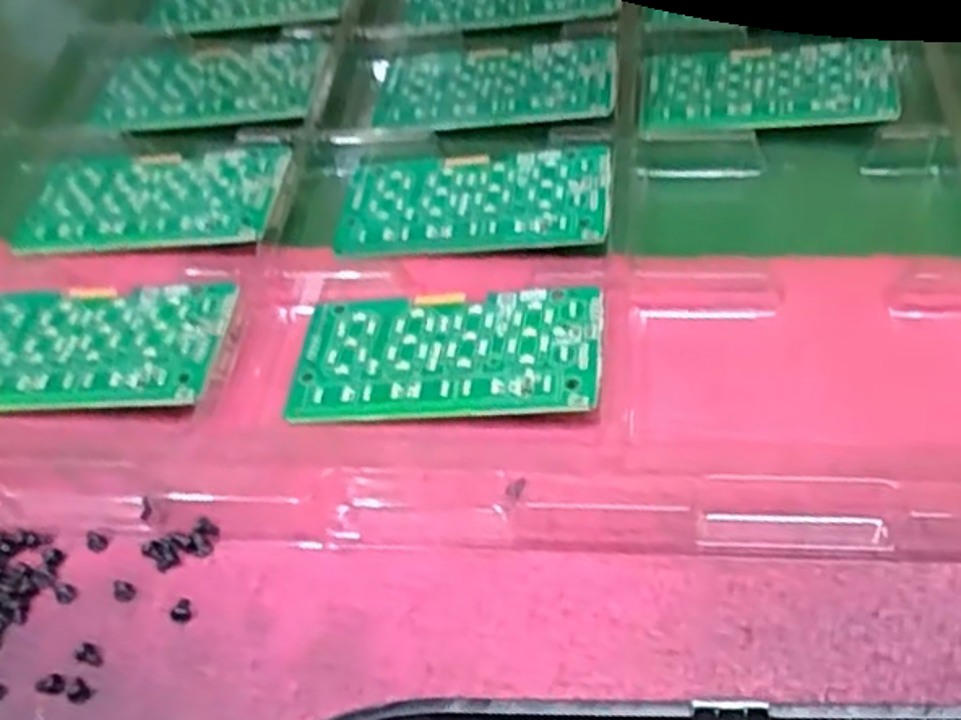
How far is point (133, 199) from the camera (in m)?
0.355
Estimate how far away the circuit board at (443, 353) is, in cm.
30.5
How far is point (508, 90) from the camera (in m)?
0.393
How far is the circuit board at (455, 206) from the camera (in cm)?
34.9
